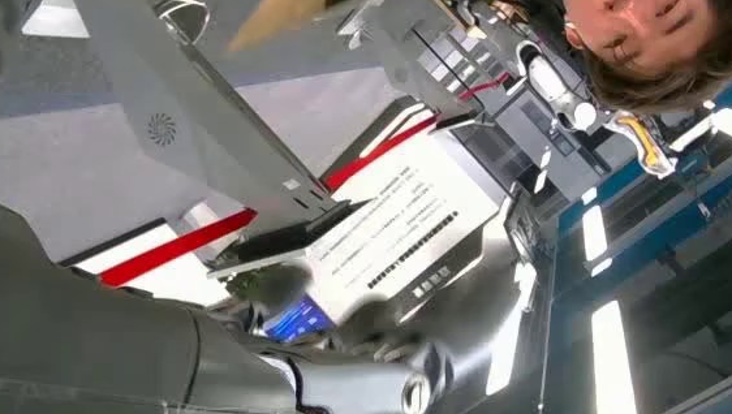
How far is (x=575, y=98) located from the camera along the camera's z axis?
1963 millimetres

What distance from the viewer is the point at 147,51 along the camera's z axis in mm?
1506

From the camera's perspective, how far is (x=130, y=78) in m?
1.525

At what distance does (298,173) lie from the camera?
1608mm

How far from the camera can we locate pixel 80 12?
1524 millimetres

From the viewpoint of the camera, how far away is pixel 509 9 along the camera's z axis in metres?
2.202

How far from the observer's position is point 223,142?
60.83 inches

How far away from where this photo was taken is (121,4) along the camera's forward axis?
4.896 ft

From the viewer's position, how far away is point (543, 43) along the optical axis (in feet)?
6.880
